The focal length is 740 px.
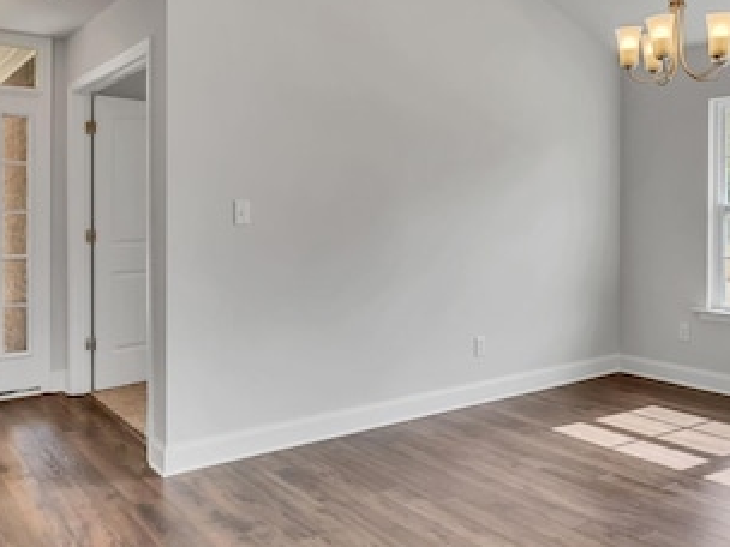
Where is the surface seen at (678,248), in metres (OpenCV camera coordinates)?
(2.23, -0.19, 5.29)

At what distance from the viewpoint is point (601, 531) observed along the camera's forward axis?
3.03 metres

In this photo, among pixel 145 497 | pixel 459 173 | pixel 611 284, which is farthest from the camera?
pixel 611 284

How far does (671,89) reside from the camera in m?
5.22

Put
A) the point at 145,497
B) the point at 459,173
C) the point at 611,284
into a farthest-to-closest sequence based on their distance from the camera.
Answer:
the point at 611,284 > the point at 459,173 > the point at 145,497

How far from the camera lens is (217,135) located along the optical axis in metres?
3.64

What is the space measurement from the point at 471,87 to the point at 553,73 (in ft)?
2.61

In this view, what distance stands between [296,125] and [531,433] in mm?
2155

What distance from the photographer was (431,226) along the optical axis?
4509 millimetres

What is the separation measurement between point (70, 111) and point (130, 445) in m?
2.23

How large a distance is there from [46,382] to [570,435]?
3.40m

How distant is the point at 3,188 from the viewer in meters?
4.82

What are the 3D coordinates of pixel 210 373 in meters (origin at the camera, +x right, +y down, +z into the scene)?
(-0.76, 0.48, 3.74)

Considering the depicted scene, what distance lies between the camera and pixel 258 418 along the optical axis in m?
3.92

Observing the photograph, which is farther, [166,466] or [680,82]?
[680,82]

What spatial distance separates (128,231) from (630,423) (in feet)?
11.3

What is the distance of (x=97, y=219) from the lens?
4.98 meters

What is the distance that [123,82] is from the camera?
4.80m

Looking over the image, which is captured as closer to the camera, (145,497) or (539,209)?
(145,497)

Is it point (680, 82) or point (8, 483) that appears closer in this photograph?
point (8, 483)

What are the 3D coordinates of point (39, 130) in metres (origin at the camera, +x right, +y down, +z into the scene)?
(-2.17, -0.96, 4.92)

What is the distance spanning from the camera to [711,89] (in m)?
4.98

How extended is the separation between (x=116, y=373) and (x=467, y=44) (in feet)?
10.6
